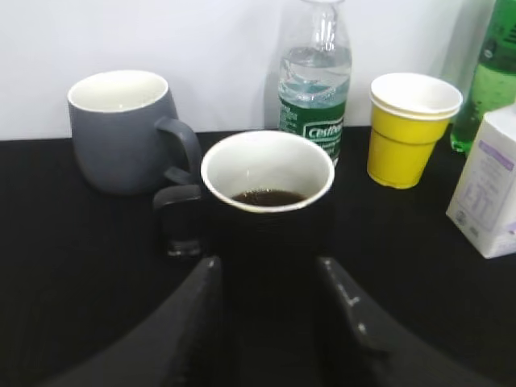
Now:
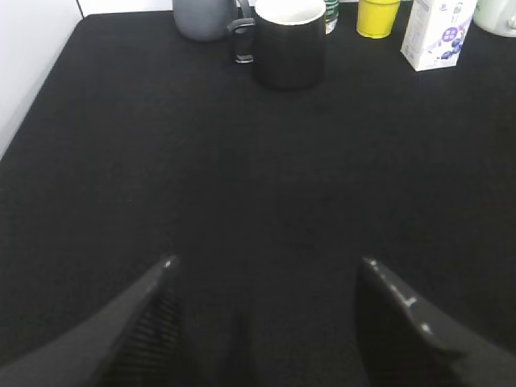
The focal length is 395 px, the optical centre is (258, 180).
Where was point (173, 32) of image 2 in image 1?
[78, 176]
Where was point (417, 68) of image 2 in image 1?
[487, 255]
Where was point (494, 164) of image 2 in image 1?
out of view
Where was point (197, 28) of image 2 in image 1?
[110, 178]
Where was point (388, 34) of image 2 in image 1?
[418, 181]
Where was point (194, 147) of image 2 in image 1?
out of view
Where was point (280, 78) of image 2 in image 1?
[251, 291]
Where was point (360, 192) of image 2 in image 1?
out of view
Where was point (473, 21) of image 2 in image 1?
out of view
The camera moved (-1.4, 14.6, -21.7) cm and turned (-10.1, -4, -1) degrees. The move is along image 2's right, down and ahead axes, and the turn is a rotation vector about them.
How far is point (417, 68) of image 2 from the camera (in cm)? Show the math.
Same point in image 1: (487, 255)
Lens distortion: small
Without the rotation = (487, 255) rotated by (10.1, 4, 1) degrees = (520, 190)
Parallax in y = 190 - 68 = 122 px
Pixels from centre = 190 - 180 = 10 px
Depth = (focal length * move down - pixels from centre * move ahead) / parallax = (395 * 14.6 - 10 * (-21.7)) / 122 = (5767 - (-217)) / 122 = 5984 / 122 = 49.0 cm
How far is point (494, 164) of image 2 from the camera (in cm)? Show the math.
Same point in image 1: out of view, so can't triangulate
Depth ~ 38.9 cm
